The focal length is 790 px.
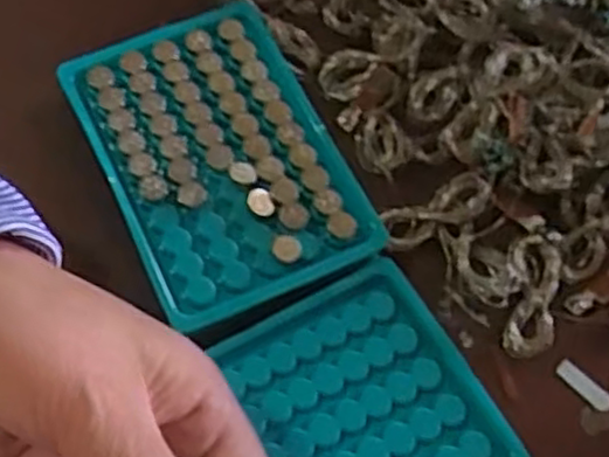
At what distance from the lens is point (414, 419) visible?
1.024ft

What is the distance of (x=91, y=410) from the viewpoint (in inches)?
7.84

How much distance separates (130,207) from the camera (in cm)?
32.1

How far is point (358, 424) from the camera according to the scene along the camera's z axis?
308 mm

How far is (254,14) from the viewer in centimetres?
36.9

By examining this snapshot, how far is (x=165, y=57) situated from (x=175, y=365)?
164 millimetres

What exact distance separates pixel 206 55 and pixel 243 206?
0.244 ft

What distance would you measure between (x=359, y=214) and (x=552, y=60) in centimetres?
10.8

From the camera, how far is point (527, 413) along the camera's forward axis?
33.0cm

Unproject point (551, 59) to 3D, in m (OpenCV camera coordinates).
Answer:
(0.102, -0.072, 0.359)

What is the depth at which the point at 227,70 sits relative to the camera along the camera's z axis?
35.0 centimetres

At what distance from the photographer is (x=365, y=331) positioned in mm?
325

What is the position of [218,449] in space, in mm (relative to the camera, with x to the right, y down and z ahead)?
(-27, 66, 236)

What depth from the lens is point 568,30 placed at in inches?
14.16

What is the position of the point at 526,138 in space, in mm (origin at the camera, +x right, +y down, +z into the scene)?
(89, -37, 347)
